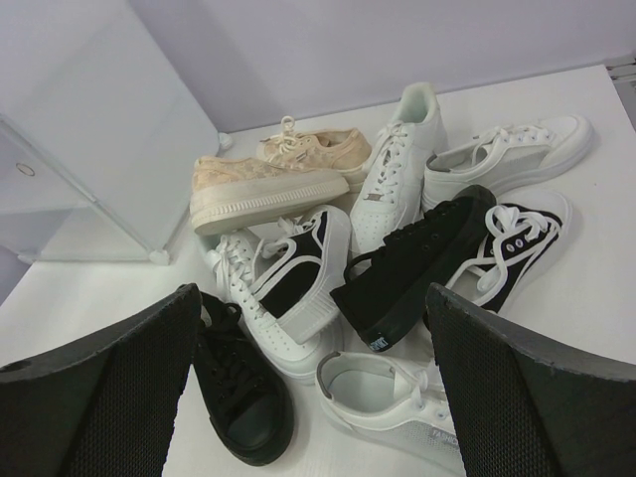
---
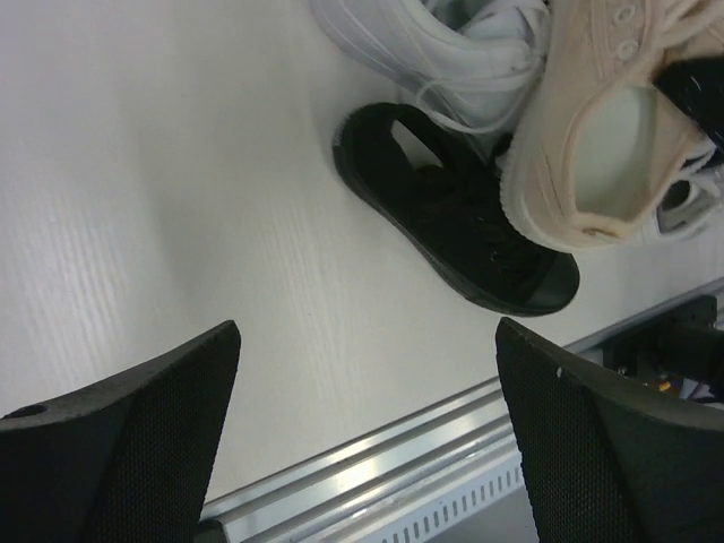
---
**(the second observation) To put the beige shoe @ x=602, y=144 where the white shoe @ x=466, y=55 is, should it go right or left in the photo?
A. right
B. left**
B.

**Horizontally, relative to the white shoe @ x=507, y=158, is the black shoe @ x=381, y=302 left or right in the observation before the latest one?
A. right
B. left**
B.

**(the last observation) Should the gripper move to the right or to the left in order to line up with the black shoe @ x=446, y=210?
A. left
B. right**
B.

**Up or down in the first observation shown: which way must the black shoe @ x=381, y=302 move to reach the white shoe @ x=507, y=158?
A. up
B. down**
A.

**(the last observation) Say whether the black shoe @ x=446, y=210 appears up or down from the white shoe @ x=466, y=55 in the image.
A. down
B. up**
A.

